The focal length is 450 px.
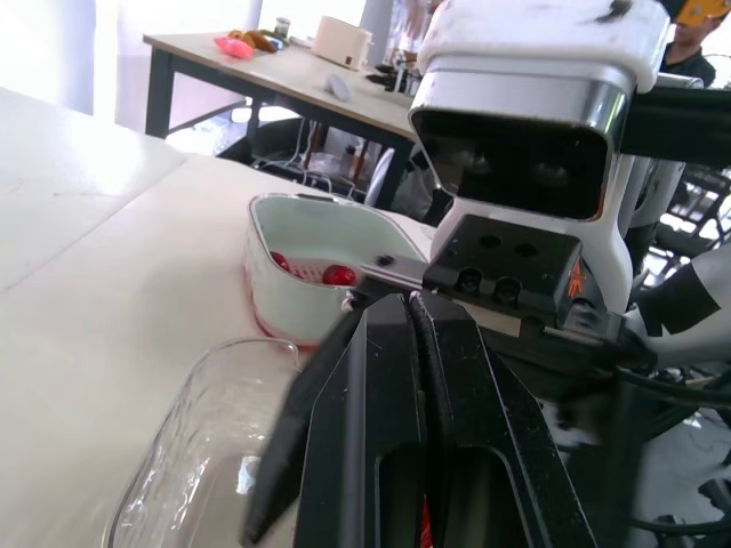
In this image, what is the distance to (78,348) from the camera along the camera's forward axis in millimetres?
300

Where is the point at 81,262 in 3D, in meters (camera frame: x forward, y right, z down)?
(0.374, -0.239, -0.011)

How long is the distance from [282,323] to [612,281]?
0.866 ft

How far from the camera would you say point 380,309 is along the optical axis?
0.265 feet

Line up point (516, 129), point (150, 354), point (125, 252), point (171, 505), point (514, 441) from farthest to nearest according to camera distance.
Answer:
point (125, 252) → point (150, 354) → point (171, 505) → point (516, 129) → point (514, 441)

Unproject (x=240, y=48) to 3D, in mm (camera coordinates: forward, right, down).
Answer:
(1207, -340, -613)

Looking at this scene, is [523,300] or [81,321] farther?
[81,321]

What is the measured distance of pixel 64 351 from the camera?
296 mm

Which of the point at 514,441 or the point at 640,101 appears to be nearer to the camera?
the point at 514,441

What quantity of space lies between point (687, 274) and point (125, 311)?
39.8 cm

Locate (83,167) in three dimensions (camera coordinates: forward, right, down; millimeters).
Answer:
(509, -323, -123)

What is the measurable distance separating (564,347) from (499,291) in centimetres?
2.2

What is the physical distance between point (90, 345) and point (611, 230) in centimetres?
32.1

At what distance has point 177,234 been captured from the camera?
451mm

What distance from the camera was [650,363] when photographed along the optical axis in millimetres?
128

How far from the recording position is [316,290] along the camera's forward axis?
0.331 m

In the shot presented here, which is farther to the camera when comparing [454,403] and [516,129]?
[516,129]

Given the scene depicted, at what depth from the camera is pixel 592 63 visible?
84 millimetres

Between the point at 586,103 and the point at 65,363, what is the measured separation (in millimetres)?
324

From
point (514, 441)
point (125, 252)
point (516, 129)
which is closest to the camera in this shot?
point (514, 441)

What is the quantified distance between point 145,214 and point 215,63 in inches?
31.15

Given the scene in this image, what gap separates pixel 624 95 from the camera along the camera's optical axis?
85 mm

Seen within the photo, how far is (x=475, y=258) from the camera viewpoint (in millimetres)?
122
